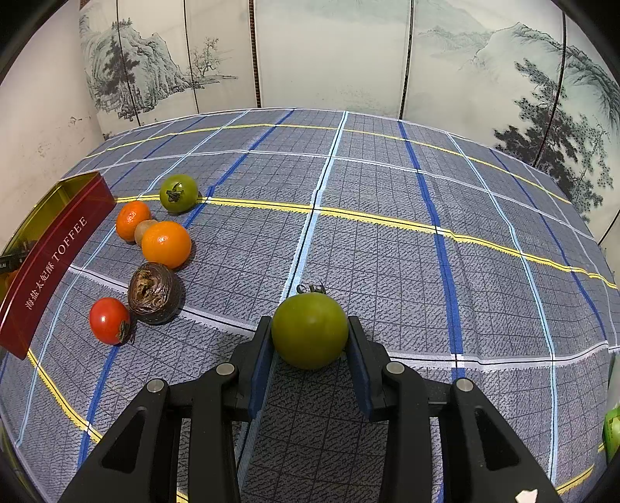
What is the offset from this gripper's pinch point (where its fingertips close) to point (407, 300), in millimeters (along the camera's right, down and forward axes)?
(61, -13, 8)

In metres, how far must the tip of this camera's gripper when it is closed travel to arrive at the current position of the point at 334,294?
0.026

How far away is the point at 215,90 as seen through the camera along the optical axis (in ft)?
2.550

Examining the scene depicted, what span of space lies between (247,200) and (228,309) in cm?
10.8

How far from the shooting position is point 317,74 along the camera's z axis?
0.590 metres

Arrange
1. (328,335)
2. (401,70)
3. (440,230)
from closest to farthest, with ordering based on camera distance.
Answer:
(328,335)
(440,230)
(401,70)

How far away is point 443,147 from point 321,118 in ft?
0.705

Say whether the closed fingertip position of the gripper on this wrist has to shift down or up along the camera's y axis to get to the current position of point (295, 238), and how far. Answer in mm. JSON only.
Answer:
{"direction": "up", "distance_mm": 54}

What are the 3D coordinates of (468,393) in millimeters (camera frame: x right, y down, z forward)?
(53, 44, 57)

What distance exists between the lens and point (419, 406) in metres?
0.056

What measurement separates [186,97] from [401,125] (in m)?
1.107

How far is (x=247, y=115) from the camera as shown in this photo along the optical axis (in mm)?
401

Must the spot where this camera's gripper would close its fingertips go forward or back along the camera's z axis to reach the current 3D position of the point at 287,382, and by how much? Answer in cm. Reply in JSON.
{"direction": "back", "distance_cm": 2.1}

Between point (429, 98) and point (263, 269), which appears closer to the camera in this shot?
point (263, 269)

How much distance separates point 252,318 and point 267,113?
42.1 centimetres

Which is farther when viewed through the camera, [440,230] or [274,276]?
[440,230]

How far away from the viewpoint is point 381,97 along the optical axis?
602 mm

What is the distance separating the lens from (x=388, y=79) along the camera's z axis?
21.54 inches

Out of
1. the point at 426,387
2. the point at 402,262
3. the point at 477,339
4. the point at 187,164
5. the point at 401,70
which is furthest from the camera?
the point at 401,70

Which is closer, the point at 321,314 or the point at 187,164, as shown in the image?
the point at 321,314

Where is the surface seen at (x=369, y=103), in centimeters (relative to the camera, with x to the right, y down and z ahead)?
(20.1, -51.9, 63.2)

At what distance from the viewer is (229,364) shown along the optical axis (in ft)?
0.256

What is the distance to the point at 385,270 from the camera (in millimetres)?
152

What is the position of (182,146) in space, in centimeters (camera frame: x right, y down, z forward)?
(-20.4, -18.8, 31.4)

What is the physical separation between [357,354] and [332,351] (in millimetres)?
13

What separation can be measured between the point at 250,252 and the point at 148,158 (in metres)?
0.314

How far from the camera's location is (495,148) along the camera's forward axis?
520mm
